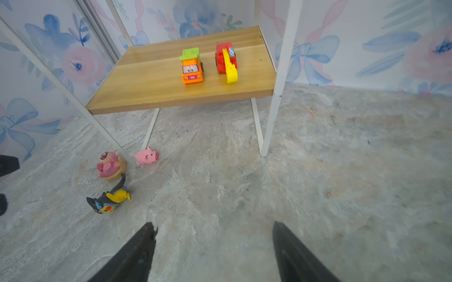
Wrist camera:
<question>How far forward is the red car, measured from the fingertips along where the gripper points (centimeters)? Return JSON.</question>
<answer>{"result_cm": 19.3}</answer>
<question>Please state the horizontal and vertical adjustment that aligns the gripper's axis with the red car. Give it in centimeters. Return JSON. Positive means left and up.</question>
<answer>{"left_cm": -2.4, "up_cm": 9.8}</answer>
